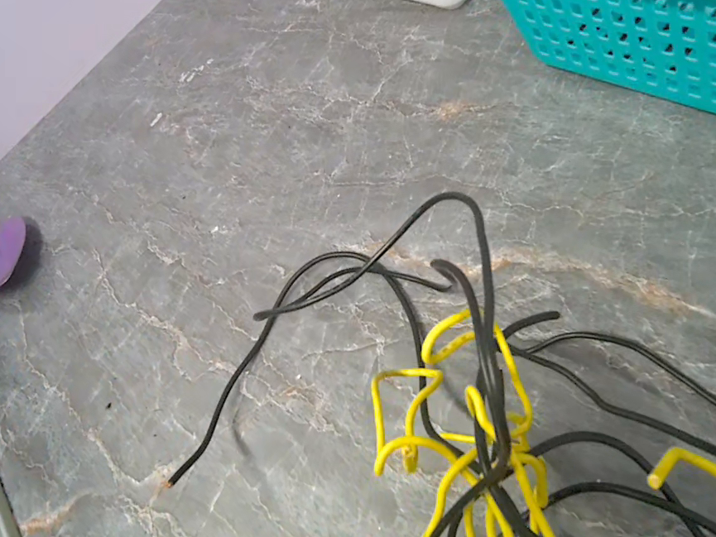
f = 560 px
From where the picture was taken, the spot at pixel (x=488, y=89) is about 34.2 centimetres away.
Straight-line distance, the spot at pixel (x=535, y=114) to the spot at pixel (x=488, y=89): 3.9 centimetres.
Measured in 3D, the distance from the spot at pixel (x=423, y=371) to the spot at pixel (x=668, y=43) is 17.5 centimetres.
Of the spot at pixel (x=119, y=519) and the spot at pixel (x=668, y=43), the camera is closer to the spot at pixel (x=668, y=43).
The distance between the lens and the spot at pixel (x=84, y=205) is 46.3 centimetres.
The distance from the spot at pixel (x=84, y=205) to the spot at pixel (x=132, y=100) is 11.5 centimetres.
As far as I can tell, the spot at pixel (x=423, y=371) is 26.0 centimetres from the camera.
The spot at pixel (x=535, y=114) is at a depth of 31.7 centimetres.
